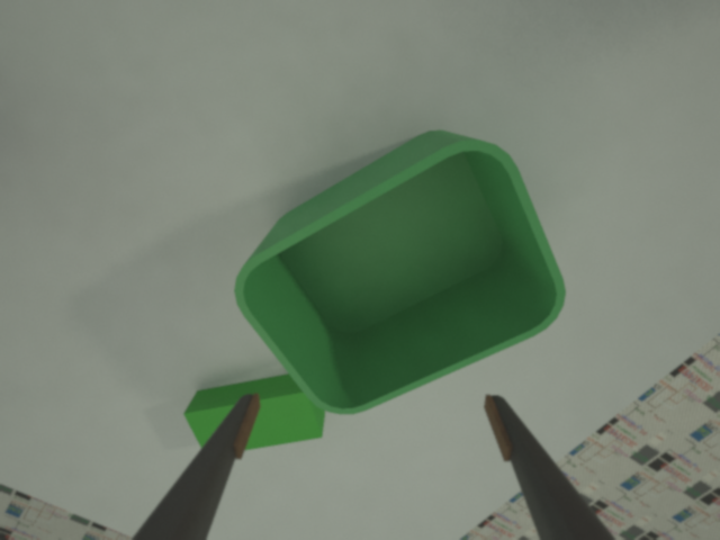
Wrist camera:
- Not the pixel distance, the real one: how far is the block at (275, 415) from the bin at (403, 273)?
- 5.8 inches
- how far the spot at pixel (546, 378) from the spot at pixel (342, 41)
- 11.4 inches
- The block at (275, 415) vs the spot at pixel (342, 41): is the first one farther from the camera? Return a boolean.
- True
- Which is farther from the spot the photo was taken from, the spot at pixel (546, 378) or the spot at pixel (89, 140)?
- The spot at pixel (546, 378)
